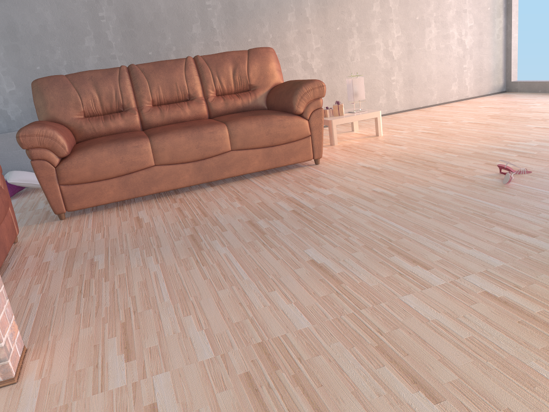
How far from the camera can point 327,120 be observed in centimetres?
442

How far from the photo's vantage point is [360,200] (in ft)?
9.02

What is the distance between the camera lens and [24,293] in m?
2.14

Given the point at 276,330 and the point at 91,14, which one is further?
the point at 91,14

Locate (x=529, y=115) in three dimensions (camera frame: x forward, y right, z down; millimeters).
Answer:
(4550, 2445, -870)

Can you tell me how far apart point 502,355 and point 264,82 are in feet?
10.9

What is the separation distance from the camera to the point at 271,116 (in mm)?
3571

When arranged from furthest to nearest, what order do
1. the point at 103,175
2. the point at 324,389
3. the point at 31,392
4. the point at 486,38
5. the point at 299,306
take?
1. the point at 486,38
2. the point at 103,175
3. the point at 299,306
4. the point at 31,392
5. the point at 324,389

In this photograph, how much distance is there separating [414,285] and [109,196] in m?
2.30

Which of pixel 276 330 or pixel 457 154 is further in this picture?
pixel 457 154

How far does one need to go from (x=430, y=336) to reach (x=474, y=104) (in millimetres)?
4914

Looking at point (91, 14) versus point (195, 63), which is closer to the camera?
point (195, 63)

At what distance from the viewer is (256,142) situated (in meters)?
3.53

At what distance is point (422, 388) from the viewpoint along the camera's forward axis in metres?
1.21

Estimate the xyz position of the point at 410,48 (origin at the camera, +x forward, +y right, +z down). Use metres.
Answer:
(5.72, 1.64, -1.89)

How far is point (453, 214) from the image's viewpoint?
233 cm

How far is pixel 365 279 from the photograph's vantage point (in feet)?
5.95

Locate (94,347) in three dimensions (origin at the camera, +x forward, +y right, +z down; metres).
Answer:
(1.62, -0.61, 0.48)

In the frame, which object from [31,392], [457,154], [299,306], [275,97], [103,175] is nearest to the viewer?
[31,392]

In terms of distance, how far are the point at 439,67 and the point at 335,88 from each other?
4.77 ft

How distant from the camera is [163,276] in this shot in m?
2.11

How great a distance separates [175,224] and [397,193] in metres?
1.32

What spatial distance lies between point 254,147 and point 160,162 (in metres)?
0.70
